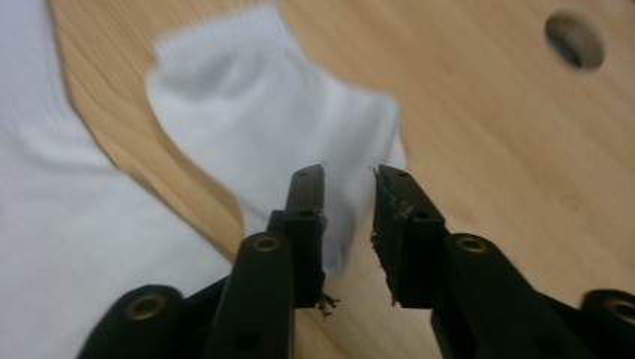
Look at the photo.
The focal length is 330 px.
**Could you tell me how far apart the smaller sock seen at [277, 112] and the spot at pixel [42, 145] really are, in m? A rough figure will do. Answer "can't see it" if you can't see it.**
0.11 m

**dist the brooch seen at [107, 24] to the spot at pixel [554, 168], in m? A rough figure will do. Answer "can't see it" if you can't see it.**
can't see it

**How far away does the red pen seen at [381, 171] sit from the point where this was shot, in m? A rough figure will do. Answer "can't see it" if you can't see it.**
can't see it

**So how far is the spot at pixel [616, 183] from the longer sock seen at [68, 225], in m? A rough figure will do. Answer "can't see it" if you can't see it.**
0.30 m

